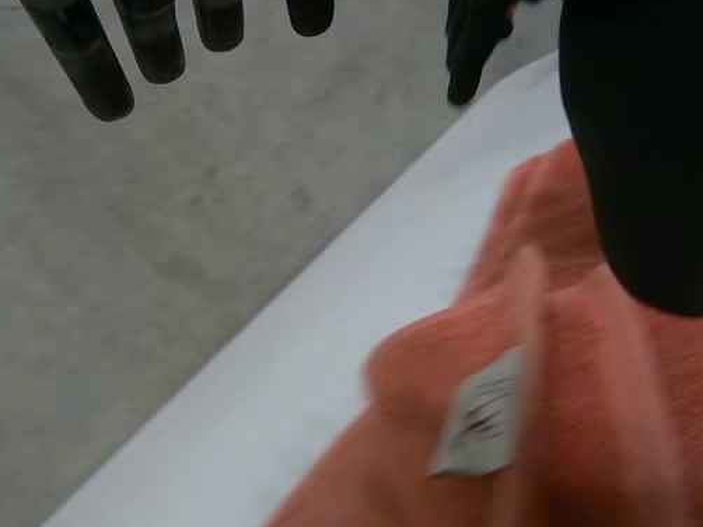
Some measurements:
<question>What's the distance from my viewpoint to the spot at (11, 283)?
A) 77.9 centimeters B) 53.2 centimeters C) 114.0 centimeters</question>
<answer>B) 53.2 centimeters</answer>
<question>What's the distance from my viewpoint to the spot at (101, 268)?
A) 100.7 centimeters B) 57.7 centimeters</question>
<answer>B) 57.7 centimeters</answer>
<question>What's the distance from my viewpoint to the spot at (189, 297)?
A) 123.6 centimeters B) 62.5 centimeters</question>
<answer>B) 62.5 centimeters</answer>
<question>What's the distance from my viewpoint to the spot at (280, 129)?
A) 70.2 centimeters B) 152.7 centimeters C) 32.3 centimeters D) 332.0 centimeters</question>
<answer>A) 70.2 centimeters</answer>
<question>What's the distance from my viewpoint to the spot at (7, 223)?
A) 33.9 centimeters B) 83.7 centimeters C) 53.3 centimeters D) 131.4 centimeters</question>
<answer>C) 53.3 centimeters</answer>
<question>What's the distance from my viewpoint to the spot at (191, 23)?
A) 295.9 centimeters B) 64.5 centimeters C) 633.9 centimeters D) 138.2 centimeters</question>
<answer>B) 64.5 centimeters</answer>
